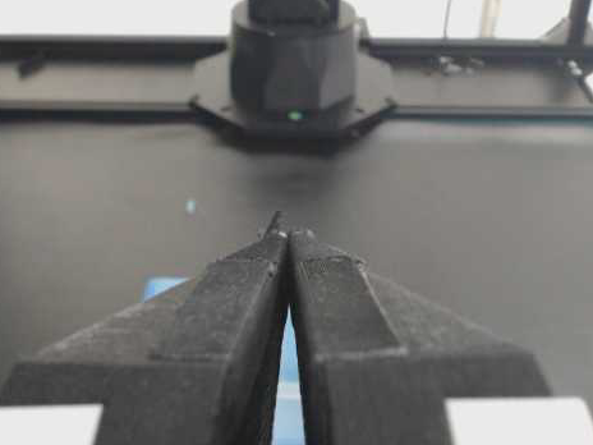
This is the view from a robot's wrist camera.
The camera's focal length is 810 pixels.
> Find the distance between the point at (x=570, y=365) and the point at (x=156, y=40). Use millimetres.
613 mm
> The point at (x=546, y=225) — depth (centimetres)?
64 cm
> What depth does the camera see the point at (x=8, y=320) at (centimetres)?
53 cm
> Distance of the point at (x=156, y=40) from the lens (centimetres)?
93 cm
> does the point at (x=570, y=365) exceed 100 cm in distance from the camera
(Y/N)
N
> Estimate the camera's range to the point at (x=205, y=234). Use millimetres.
619 mm
